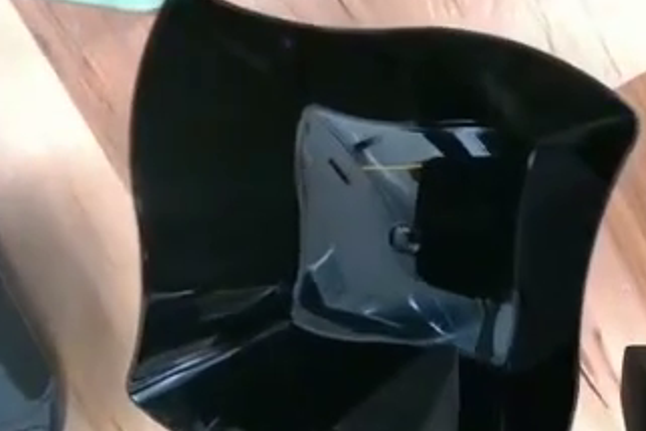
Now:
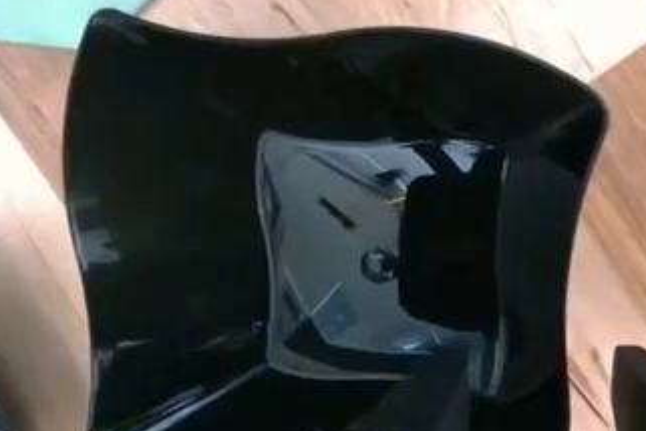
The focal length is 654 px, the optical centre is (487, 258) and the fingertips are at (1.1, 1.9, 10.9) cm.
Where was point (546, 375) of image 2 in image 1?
[555, 348]
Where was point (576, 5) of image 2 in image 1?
[611, 15]
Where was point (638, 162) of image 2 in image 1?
out of view
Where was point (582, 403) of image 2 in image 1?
[583, 381]
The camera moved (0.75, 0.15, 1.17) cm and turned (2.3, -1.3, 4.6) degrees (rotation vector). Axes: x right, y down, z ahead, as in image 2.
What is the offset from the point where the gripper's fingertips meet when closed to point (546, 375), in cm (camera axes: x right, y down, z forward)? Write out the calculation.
In image 1: (555, 348)
Lens distortion: small
Without the rotation = (555, 348) rotated by (-2.3, 1.3, -4.6) degrees = (579, 369)
Parallax in x = 579 - 546 = 33 px
Pixels from centre = 579 - 487 = 92 px
Depth = (focal length * move right - pixels from centre * move ahead) / parallax = (654 * 0.75 - 92 * 1.17) / 33 = (490.5 - 107.64) / 33 = 382.86 / 33 = 11.6 cm
Right of the camera = (x - centre x) * depth / focal length = (546 - 487) * 11.6 / 654 = 1.0 cm
Down from the camera = (y - centre y) * depth / focal length = (375 - 258) * 11.6 / 654 = 2.1 cm
Offset = (right, down, depth) - fingertips = (1.0, 2.1, 11.6) - (1.1, 1.9, 10.9) = (-0.1, 0.2, 0.7) cm
Between the fingers? maybe
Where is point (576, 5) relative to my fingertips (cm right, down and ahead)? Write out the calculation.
In image 1: (611, 15)
Lens distortion: small
Without the rotation = (611, 15) rotated by (-2.3, 1.3, -4.6) degrees = (606, 34)
Parallax in x = 606 - 576 = 30 px
Pixels from centre = 606 - 487 = 119 px
Depth = (focal length * move right - pixels from centre * move ahead) / parallax = (654 * 0.75 - 119 * 1.17) / 30 = (490.5 - 139.23) / 30 = 351.27 / 30 = 11.7 cm
Right of the camera = (x - centre x) * depth / focal length = (576 - 487) * 11.7 / 654 = 1.6 cm
Down from the camera = (y - centre y) * depth / focal length = (5 - 258) * 11.7 / 654 = -4.5 cm
Offset = (right, down, depth) - fingertips = (1.6, -4.5, 11.7) - (1.1, 1.9, 10.9) = (0.5, -6.4, 0.8) cm
Between the fingers? no
